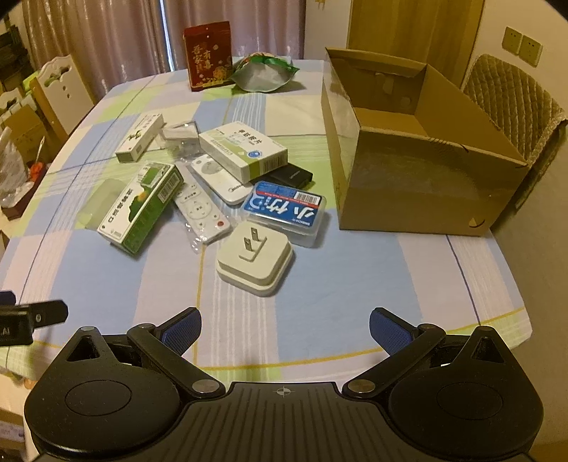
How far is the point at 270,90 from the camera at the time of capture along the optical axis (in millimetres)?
491

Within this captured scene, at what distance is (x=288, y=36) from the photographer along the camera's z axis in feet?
3.76

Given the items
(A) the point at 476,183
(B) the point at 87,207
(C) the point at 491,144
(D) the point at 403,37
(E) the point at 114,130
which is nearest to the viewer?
(A) the point at 476,183

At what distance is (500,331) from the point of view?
20.6 cm

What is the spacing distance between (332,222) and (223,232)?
11.9cm

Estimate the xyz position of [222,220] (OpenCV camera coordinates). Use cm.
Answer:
(-6.6, -2.8, 28.1)

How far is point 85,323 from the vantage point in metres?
0.21

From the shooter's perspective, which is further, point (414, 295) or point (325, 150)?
point (325, 150)

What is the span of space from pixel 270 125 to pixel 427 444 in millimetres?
452

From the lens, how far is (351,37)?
1.947 ft

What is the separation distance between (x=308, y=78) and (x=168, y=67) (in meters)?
1.17

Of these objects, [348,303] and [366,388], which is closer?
[366,388]

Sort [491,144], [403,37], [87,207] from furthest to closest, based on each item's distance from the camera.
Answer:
[403,37] → [87,207] → [491,144]

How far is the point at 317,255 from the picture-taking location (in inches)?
10.44

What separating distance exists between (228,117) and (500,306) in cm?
50.4

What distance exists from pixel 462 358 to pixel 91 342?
0.387ft

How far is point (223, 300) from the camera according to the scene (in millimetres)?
237

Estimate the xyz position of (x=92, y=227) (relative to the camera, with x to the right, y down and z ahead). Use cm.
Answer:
(-25.5, -2.4, 28.7)

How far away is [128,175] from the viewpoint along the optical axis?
0.34 metres

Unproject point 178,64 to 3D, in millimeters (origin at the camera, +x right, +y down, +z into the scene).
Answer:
(-616, -1066, 1206)

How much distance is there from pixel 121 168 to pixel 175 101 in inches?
9.20

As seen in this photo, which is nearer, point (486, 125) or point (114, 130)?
point (486, 125)

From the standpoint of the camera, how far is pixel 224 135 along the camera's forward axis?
1.082ft
